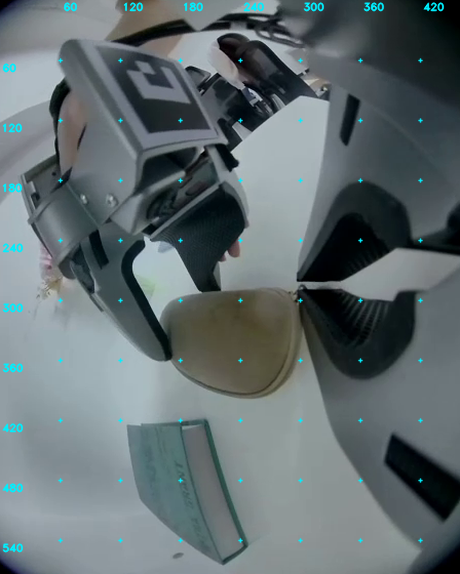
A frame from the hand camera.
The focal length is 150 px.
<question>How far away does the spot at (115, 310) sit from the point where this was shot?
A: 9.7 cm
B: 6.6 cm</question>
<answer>A</answer>
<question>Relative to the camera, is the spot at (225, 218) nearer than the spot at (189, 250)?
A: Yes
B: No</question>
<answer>A</answer>
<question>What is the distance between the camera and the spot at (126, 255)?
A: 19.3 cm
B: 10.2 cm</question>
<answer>B</answer>
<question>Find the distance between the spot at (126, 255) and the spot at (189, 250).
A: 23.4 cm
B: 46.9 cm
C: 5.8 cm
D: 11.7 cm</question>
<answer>C</answer>
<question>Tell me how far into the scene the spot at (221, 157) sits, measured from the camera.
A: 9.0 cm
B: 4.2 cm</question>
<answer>A</answer>
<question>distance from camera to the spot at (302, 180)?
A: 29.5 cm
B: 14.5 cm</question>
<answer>B</answer>
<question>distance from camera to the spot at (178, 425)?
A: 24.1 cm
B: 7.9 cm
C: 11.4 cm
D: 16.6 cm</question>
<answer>D</answer>
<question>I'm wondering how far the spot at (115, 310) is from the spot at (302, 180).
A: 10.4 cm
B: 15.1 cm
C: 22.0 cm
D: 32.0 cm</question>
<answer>C</answer>
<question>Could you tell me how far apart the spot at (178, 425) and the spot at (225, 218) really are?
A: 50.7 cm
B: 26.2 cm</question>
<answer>B</answer>
